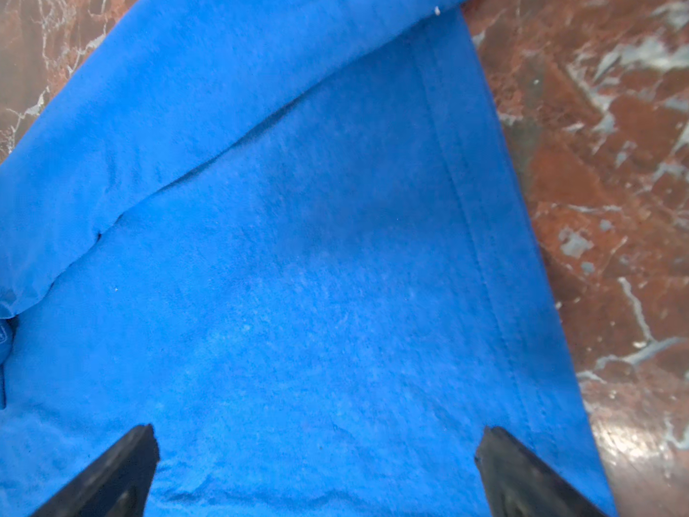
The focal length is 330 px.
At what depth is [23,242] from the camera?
0.233 meters

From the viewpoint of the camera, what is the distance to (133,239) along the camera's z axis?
191 mm

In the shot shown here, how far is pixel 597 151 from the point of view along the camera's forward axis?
0.111 m

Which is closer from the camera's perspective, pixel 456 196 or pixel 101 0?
pixel 456 196

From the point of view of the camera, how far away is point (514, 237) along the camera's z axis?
0.397 ft

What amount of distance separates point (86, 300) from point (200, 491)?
14.3 cm

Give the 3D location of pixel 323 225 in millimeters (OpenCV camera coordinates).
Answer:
(-10, -14, 146)

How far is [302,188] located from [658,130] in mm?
118

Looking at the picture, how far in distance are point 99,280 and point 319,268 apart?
0.165 m

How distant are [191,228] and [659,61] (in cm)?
19.1

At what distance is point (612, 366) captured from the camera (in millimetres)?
117

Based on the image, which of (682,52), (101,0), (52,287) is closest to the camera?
(682,52)

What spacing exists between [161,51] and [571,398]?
0.726 feet

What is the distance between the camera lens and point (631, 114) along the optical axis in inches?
4.21

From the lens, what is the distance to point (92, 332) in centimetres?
21.9

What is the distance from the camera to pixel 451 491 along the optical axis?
0.461 feet

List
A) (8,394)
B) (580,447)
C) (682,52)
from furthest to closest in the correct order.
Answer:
(8,394), (580,447), (682,52)

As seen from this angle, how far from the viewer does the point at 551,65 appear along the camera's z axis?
11.2 cm

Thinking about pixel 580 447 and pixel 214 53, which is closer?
pixel 580 447

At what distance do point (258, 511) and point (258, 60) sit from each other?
0.702ft

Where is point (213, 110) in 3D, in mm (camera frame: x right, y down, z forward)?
(-64, -68, 154)

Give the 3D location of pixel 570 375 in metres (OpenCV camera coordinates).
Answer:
(0.076, 0.037, 0.121)

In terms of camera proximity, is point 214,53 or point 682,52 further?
point 214,53
